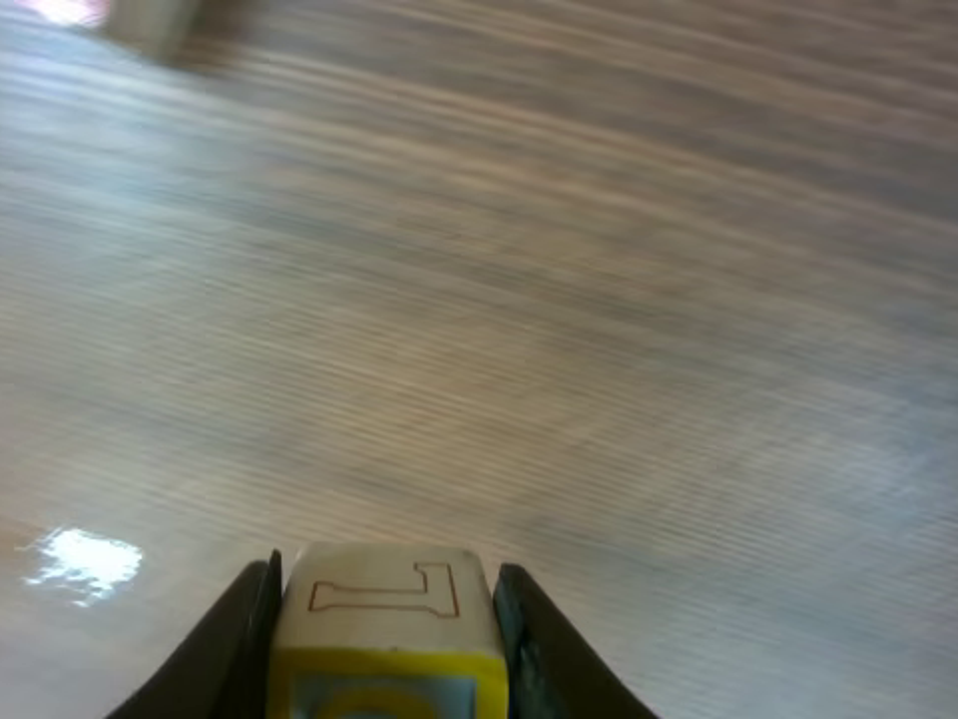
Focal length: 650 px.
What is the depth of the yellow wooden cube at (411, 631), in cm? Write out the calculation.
Physical size ≈ 2.7 cm
Edge pixels: (276, 631), (497, 631)
Apparent size = 497 - 276 = 221 px
Depth = focal length × physical size / apparent size = 650 × 2.7 / 221 = 7.9 cm
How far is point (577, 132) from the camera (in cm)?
14.7
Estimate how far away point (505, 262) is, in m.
0.155
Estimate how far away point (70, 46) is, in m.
0.159
